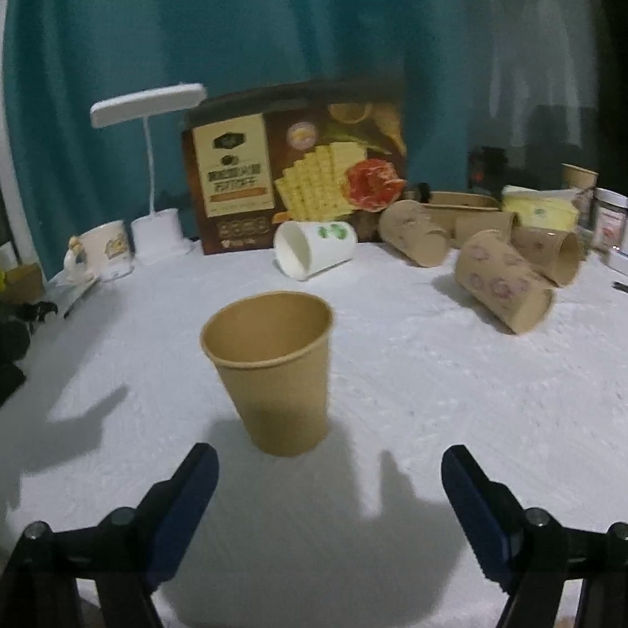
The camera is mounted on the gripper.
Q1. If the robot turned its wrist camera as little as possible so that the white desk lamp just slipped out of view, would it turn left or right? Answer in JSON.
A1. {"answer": "right"}

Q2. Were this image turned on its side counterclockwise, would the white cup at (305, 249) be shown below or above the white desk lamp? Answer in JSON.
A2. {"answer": "above"}

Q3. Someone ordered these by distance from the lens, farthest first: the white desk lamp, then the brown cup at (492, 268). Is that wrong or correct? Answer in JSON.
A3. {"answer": "correct"}

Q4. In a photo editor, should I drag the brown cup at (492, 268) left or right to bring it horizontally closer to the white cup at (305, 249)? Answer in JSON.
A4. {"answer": "left"}

